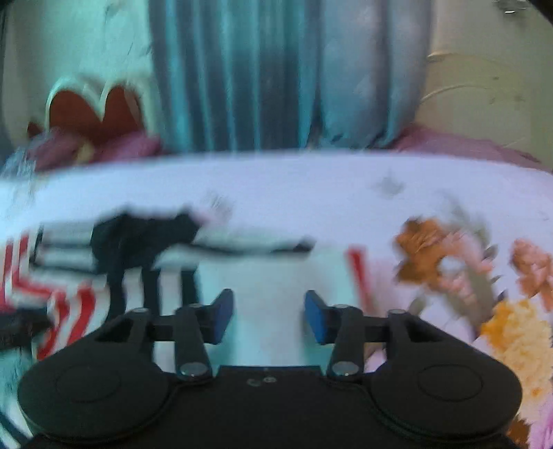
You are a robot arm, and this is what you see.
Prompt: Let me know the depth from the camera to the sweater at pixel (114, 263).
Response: I'd estimate 0.237m.

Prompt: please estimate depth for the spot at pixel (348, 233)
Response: 0.261m, roughly.

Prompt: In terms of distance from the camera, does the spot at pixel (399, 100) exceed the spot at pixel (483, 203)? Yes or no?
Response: Yes.

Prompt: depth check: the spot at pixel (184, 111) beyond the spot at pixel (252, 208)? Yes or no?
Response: Yes.

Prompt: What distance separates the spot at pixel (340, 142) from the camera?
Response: Maybe 1.248m.

